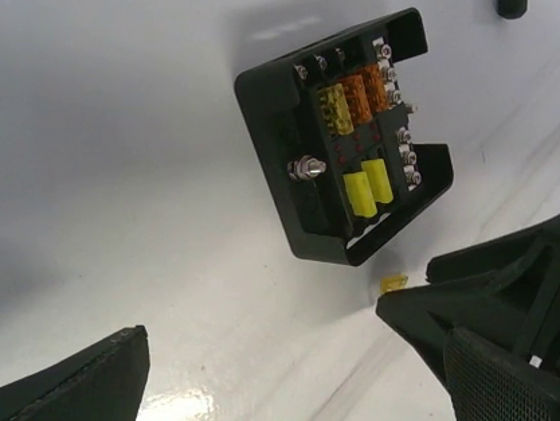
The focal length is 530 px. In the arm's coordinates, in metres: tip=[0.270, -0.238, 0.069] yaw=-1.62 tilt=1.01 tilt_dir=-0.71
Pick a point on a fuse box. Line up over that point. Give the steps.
Fuse box: at (344, 133)
Going straight down, the gripper lands at: (159, 302)
Error right in the picture ~ 0.065 m
Error up in the picture ~ 0.062 m
Picture right, in the arm's axes = (cos(yaw), sin(yaw)) = (cos(-1.62), sin(-1.62)) = (-0.049, -0.999)
Picture up, in the arm's axes = (-sin(yaw), cos(yaw)) = (0.999, -0.049)
Move = error right * picture right + error up * picture up = 0.065 * (-0.049, -0.999) + 0.062 * (0.999, -0.049) = (0.059, -0.068) m
New position = tip + move = (0.270, -0.238) + (0.059, -0.068) = (0.329, -0.306) m
Length of the move = sqrt(0.059**2 + (-0.068)**2) = 0.090 m
Lined up before moving (within 0.02 m)? 0.090 >= 0.02, so no
